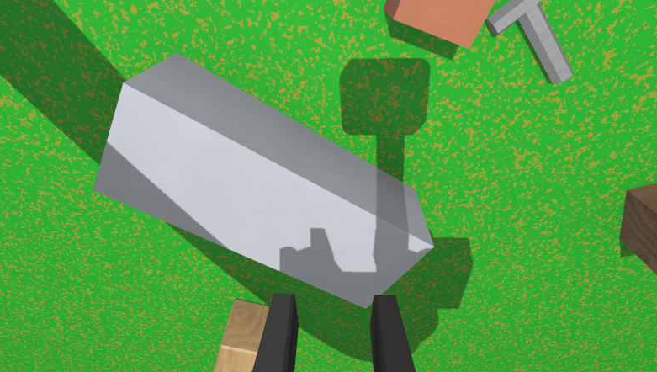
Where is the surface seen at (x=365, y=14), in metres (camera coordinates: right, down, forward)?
(0.017, -0.078, 0.153)

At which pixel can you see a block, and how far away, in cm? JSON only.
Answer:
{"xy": [258, 183], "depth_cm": 14.6}

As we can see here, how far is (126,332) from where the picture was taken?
29.6cm

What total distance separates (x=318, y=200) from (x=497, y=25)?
4.29 inches

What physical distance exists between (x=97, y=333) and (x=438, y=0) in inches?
14.09

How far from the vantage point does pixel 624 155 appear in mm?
189

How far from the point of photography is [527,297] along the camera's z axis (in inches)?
10.09

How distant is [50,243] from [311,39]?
9.11 inches

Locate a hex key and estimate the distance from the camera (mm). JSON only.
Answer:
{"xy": [534, 31], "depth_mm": 148}

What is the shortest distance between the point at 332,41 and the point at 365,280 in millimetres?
120

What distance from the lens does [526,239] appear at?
22.5cm

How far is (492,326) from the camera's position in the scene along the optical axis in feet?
0.907

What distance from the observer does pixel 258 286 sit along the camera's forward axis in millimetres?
258

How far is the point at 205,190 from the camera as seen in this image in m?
0.149

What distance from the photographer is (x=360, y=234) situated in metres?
0.160

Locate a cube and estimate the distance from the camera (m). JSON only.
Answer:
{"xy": [241, 339], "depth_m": 0.240}

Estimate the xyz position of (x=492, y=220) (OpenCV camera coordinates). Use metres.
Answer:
(0.104, 0.022, 0.217)
